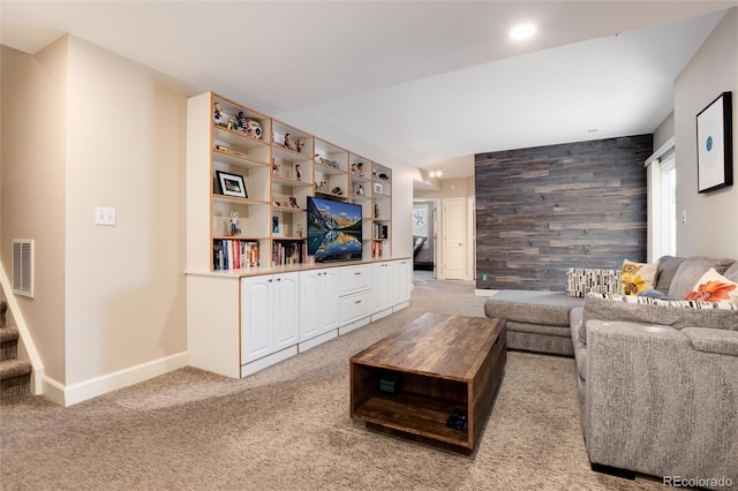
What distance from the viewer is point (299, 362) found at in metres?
2.91

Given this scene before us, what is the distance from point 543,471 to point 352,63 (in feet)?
8.68

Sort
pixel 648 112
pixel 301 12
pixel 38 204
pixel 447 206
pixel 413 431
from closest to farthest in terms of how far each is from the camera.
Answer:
1. pixel 413 431
2. pixel 301 12
3. pixel 38 204
4. pixel 648 112
5. pixel 447 206

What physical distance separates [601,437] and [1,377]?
3377mm

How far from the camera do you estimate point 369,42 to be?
2.24 metres

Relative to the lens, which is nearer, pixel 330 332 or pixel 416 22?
pixel 416 22

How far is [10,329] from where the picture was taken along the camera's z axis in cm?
251

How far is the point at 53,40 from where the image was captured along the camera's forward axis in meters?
2.24

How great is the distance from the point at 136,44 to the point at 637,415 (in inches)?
132

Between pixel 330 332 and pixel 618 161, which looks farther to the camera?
pixel 618 161

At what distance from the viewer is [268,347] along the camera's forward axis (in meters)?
2.78

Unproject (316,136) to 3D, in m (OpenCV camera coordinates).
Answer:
(-0.62, -1.29, 4.14)

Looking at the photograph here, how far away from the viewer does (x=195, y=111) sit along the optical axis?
2.83m

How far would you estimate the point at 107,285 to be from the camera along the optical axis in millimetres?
2371

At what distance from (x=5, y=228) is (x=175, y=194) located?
1.24 metres

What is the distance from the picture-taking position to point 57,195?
2.21m

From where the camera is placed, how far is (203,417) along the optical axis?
1986mm

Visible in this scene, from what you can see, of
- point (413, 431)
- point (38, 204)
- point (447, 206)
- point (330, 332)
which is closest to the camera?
point (413, 431)

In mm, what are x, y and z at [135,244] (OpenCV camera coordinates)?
(-1682, -4, 2523)

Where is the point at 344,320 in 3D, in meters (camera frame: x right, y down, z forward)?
(-0.27, 0.81, 3.75)

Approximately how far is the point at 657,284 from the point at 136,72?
4.29 m

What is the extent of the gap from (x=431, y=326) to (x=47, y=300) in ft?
8.38

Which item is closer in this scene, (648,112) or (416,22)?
(416,22)
